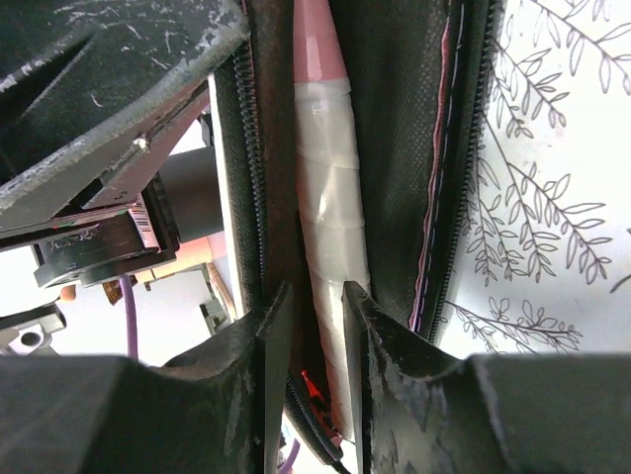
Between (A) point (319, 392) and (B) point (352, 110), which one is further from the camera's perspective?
(A) point (319, 392)

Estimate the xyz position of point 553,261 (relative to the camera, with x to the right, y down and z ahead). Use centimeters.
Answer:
(5.7, 0.6, 9.2)

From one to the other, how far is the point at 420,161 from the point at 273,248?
0.06 m

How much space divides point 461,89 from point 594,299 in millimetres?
58

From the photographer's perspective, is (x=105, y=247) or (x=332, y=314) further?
(x=105, y=247)

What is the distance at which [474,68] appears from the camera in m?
0.09

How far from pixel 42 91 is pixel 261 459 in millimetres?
100

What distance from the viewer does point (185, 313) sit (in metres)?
2.23

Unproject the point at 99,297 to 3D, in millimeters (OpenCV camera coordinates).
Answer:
(-1204, 336, 2149)

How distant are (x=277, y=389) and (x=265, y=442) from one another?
0.065 feet

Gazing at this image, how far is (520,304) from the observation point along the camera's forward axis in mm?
104

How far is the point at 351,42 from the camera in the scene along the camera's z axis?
11.7 cm

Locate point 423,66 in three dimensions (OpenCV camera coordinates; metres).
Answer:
(0.028, -0.045, 0.101)

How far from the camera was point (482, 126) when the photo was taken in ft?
0.32

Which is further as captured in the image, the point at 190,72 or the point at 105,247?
the point at 105,247

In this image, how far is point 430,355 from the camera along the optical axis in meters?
0.08

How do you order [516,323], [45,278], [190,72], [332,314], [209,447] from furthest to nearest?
[45,278]
[332,314]
[516,323]
[190,72]
[209,447]

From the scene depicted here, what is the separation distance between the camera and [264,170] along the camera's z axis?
113 mm

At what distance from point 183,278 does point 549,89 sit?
96.62 inches

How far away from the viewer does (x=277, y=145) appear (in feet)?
0.38

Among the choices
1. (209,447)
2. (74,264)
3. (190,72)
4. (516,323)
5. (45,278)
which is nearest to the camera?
(209,447)

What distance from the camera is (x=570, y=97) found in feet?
0.25

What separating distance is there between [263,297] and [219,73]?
0.07m
